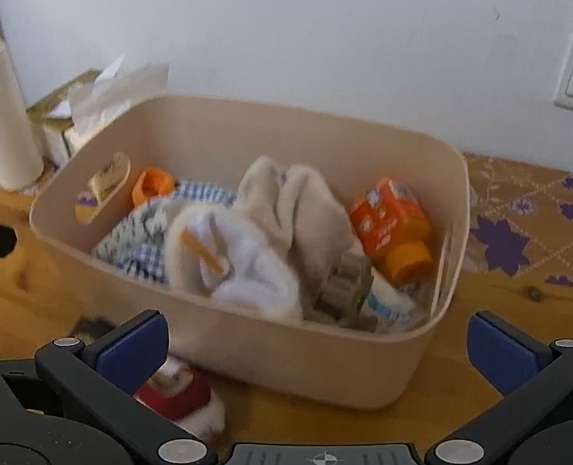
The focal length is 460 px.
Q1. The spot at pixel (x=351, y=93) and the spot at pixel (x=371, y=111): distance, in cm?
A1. 3.2

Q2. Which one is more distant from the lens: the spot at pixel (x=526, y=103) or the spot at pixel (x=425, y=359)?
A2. spot at pixel (x=526, y=103)

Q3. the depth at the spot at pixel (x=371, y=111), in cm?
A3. 52.6

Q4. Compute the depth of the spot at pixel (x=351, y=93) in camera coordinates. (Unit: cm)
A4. 51.8

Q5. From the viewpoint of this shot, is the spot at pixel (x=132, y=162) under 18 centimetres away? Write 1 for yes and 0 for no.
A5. 0

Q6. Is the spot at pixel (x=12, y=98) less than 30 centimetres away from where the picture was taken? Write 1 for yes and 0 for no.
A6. 0

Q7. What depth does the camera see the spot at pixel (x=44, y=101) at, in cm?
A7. 51.0

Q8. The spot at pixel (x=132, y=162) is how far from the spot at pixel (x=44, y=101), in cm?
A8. 21.5

